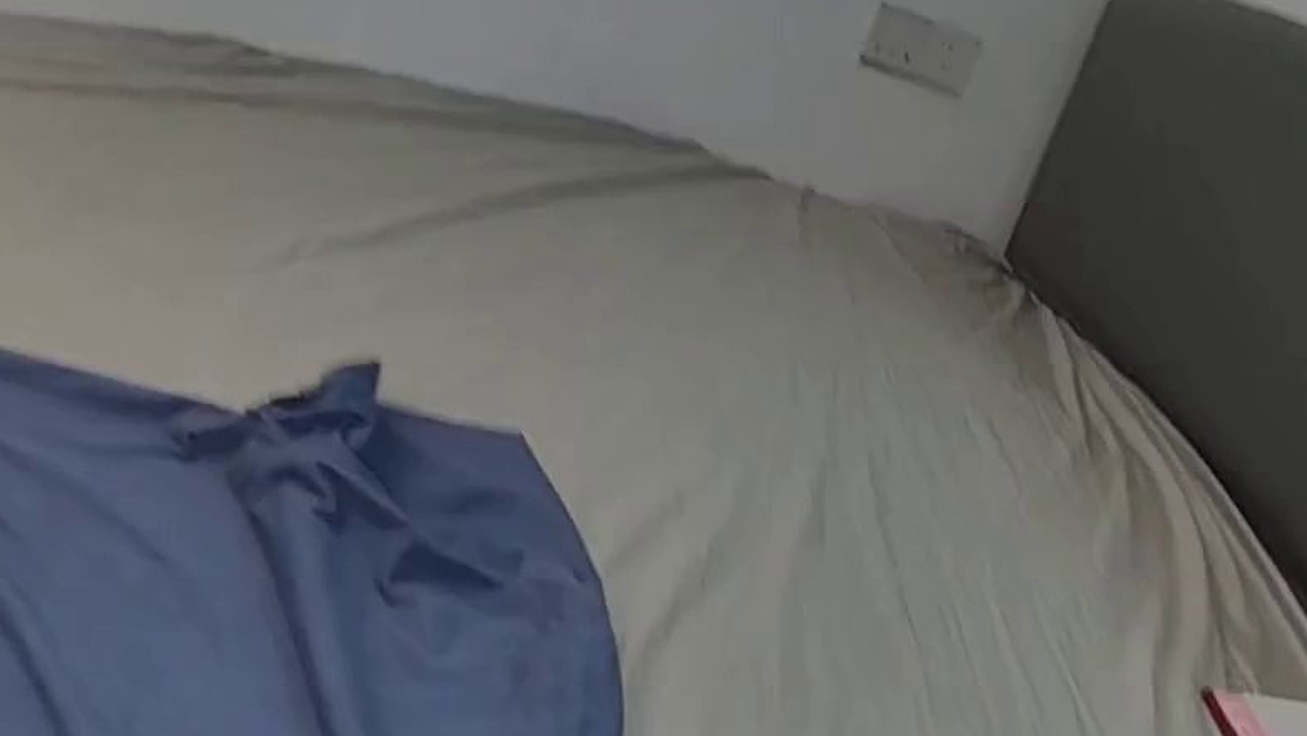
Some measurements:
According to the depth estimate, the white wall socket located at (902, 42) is 48.7 inches from the camera.
